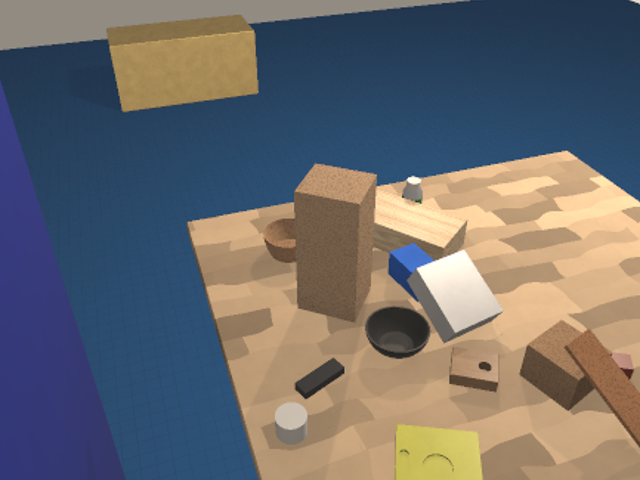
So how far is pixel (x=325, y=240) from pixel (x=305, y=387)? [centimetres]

24.1

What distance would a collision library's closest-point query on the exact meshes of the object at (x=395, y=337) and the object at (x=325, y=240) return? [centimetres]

3.3

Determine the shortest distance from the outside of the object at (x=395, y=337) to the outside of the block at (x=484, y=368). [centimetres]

4.2

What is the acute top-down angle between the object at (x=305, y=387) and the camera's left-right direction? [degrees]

41

